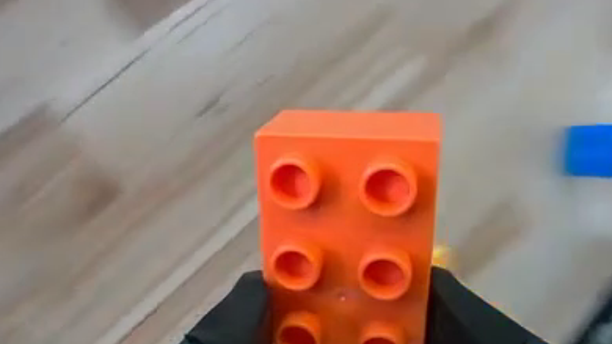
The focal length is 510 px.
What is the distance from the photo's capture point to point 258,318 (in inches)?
3.26

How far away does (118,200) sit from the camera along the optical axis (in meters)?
0.195

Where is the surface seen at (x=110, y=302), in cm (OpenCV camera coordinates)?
(-7.7, 5.1, 19.5)

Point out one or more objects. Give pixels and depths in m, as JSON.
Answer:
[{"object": "red-orange block", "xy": [344, 264], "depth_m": 0.092}]

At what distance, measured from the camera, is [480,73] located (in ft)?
0.916

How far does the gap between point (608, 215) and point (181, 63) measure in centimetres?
30.0

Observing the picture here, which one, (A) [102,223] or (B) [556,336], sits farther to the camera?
(B) [556,336]

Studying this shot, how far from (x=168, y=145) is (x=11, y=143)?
55 mm

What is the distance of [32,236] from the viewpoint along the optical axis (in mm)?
181

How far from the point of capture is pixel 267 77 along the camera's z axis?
0.723ft

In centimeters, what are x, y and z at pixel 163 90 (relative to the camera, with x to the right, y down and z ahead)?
(-5.5, -3.1, 20.0)

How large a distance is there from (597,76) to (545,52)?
5.2 centimetres

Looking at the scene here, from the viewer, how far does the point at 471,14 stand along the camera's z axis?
10.74 inches

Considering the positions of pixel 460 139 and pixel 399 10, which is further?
pixel 460 139

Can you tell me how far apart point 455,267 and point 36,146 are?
0.216 m

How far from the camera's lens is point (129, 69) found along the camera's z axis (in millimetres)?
193

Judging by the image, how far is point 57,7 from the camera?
181mm
